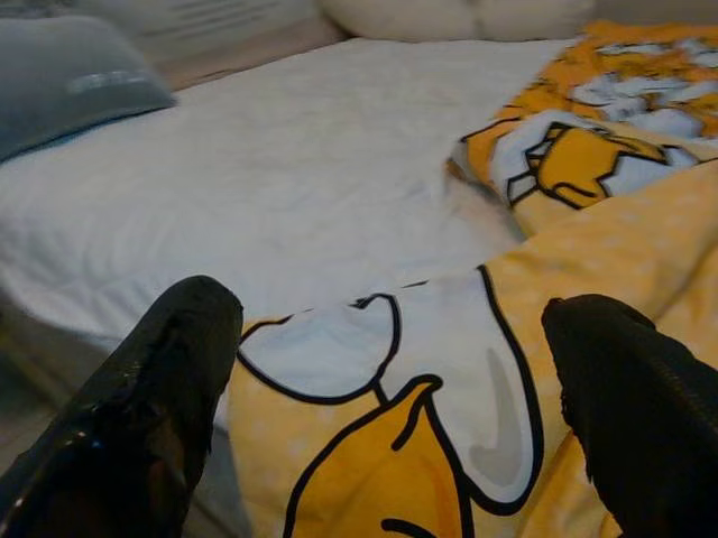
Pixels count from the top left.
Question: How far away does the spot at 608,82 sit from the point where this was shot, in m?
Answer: Roughly 0.780 m.

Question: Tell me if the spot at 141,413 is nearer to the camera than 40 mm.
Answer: Nope.

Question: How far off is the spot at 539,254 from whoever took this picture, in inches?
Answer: Roughly 12.4 in.

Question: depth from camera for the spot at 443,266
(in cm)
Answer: Roughly 38.7 cm.

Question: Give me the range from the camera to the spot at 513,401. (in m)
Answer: Roughly 0.235 m.

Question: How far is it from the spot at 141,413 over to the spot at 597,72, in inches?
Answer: Roughly 38.6 in.

